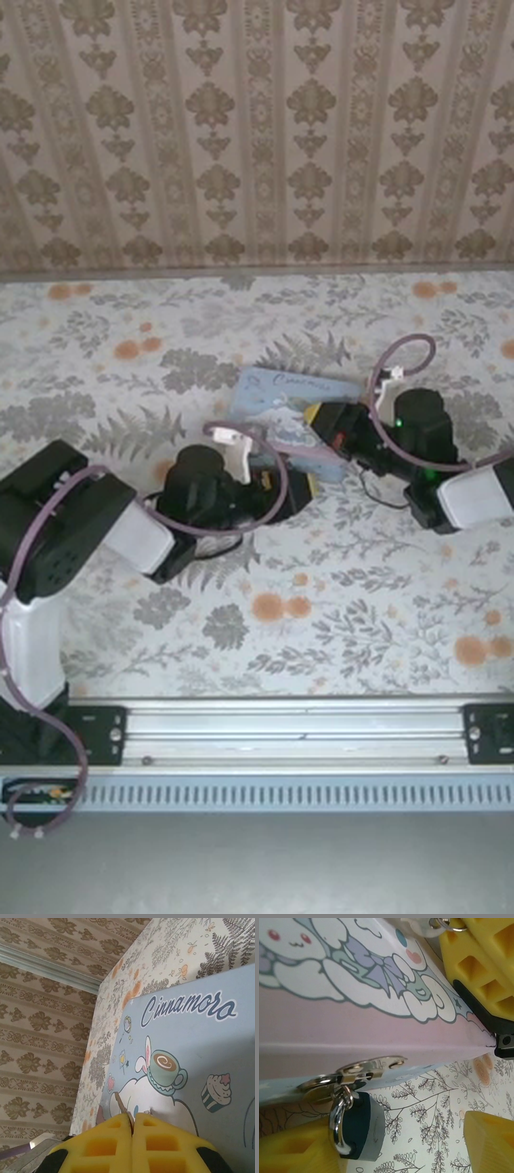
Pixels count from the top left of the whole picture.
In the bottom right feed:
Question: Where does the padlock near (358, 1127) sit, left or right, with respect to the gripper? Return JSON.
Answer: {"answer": "left"}

